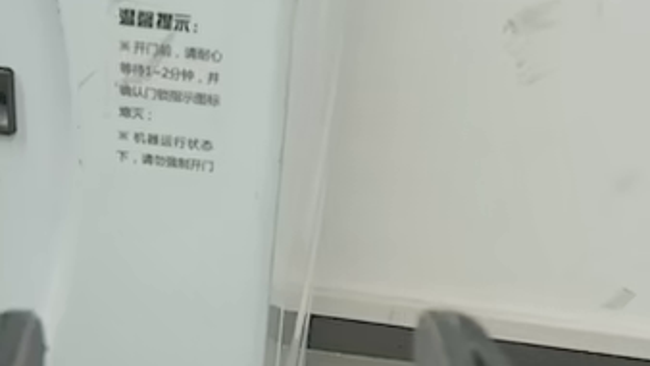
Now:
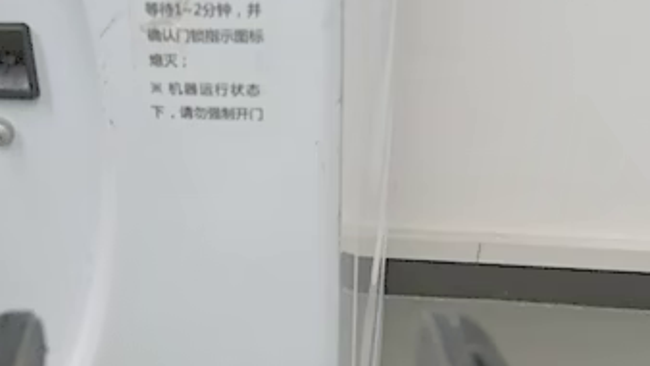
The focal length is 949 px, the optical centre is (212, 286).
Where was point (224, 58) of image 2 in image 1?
[183, 116]
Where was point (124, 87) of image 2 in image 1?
[94, 132]
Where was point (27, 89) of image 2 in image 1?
[6, 126]
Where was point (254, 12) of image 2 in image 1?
[213, 80]
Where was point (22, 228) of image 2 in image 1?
out of view
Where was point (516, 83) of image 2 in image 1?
[443, 160]
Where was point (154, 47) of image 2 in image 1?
[124, 100]
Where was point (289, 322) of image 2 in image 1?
[221, 352]
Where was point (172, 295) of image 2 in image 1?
[118, 320]
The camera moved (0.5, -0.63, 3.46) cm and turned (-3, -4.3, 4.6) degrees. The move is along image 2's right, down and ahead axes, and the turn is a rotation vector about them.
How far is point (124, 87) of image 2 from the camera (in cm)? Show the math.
Match in image 1: (94, 132)
Lens distortion: small
Without the rotation = (94, 132) rotated by (3, 4.3, -4.6) degrees = (151, 89)
Parallax in x = 151 - 124 = 27 px
Pixels from centre = 151 - 212 = -61 px
Depth = (focal length * move right - pixels from centre * move ahead) / parallax = (949 * 0.5 - (-61) * 3.46) / 27 = (474.5 - (-211.06)) / 27 = 685.56 / 27 = 25.4 cm
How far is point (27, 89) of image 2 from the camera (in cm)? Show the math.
Match in image 1: (6, 126)
Lens distortion: small
Without the rotation = (6, 126) rotated by (3, 4.3, -4.6) degrees = (64, 91)
Parallax in x = 64 - 27 = 37 px
Pixels from centre = 64 - 212 = -148 px
Depth = (focal length * move right - pixels from centre * move ahead) / parallax = (949 * 0.5 - (-148) * 3.46) / 37 = (474.5 - (-512.08)) / 37 = 986.58 / 37 = 26.7 cm
